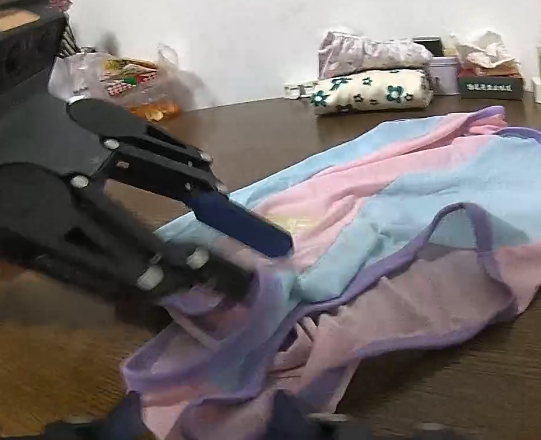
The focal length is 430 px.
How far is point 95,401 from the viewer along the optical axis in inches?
7.77

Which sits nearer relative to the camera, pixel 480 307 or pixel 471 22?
pixel 480 307

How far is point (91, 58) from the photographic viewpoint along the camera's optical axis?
96.2 cm

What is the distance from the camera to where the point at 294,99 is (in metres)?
0.843

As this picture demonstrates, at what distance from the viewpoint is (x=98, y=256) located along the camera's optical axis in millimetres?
153

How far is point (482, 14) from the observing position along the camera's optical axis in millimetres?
628

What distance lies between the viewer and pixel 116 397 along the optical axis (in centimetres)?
19.7

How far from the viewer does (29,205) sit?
0.147 m

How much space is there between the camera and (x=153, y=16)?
0.979m

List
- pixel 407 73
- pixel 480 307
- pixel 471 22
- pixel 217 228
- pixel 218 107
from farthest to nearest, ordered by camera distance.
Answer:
pixel 218 107
pixel 471 22
pixel 407 73
pixel 217 228
pixel 480 307

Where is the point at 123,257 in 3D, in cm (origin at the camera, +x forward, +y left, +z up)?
(15.8, 5.5, -1.3)

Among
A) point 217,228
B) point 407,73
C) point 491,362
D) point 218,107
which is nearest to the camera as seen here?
point 491,362

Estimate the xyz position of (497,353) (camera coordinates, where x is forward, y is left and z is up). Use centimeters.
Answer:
(17.3, -10.6, -5.5)

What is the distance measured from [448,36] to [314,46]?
10.75 inches

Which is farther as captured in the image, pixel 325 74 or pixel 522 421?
pixel 325 74

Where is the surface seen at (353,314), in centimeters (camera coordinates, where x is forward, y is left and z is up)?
(20.3, -4.1, -4.4)

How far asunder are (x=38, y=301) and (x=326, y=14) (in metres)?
0.730

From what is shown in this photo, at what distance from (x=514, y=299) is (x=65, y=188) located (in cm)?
21.3

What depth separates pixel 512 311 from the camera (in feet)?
0.624

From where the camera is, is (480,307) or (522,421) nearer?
(522,421)

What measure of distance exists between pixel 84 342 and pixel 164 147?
132 mm

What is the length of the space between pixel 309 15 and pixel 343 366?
787 mm

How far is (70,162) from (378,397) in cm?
16.6
